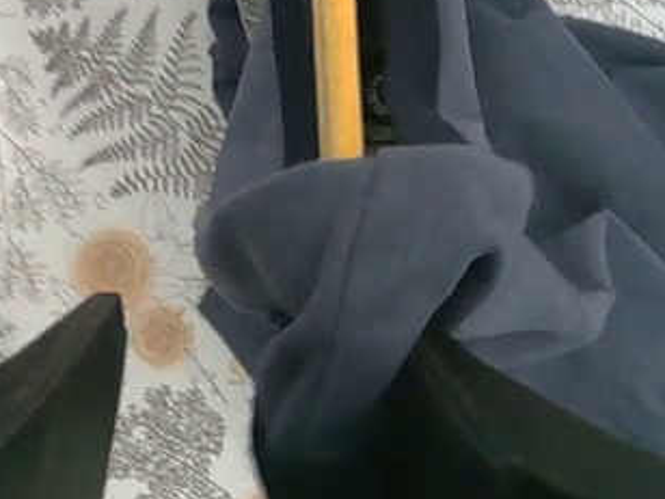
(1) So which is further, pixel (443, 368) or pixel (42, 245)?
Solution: pixel (42, 245)
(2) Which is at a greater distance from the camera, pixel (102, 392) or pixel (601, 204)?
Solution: pixel (601, 204)
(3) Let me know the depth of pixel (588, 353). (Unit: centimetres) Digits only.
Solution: 34
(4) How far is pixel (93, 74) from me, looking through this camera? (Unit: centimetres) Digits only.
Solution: 43
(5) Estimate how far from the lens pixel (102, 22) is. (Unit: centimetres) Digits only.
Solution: 44
